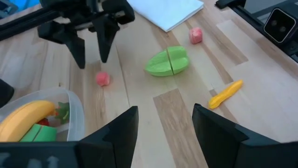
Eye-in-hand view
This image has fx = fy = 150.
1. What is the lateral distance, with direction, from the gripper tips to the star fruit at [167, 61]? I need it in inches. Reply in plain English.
The side offset from the fingertips to the star fruit at [167, 61] works out to 0.7 inches right.
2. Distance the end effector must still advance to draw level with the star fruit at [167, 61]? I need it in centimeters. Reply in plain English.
In the gripper's forward direction, the gap from the tips to the star fruit at [167, 61] measures 15.3 centimeters.
